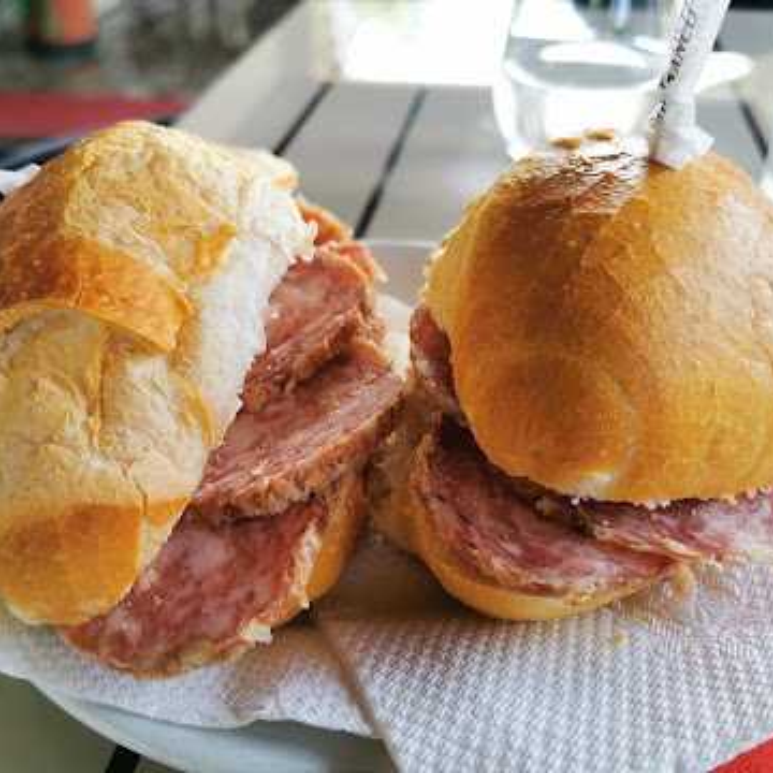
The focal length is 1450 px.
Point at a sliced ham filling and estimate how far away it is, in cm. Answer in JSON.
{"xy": [263, 477], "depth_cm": 26.7}
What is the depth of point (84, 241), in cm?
25.9
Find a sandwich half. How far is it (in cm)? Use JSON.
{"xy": [159, 398], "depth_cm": 25.7}
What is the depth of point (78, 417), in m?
0.251
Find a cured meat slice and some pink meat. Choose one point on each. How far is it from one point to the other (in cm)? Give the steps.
Cured meat slice: pixel (690, 522), depth: about 26.4 cm
Pink meat: pixel (202, 593), depth: about 26.3 cm
Offset in the image plane: about 9.0 cm
Depth offset = 26.4 - 26.3 = 0.1 cm
Total distance = sqrt(offset in the image plane^2 + depth offset^2) = sqrt(9.0^2 + 0.1^2) = 9.0 cm
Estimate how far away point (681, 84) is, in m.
0.256
